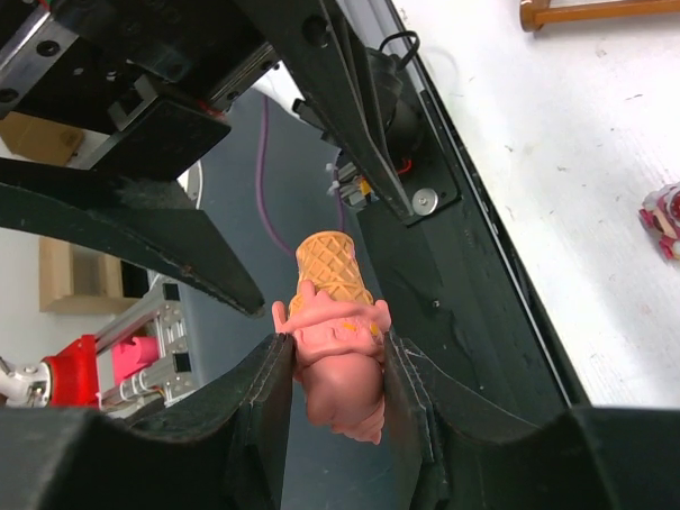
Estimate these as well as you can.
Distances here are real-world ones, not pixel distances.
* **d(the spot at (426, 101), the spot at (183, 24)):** 38.6cm
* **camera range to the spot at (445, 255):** 45.0cm
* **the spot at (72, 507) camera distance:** 3.0cm
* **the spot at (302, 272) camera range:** 16.4cm
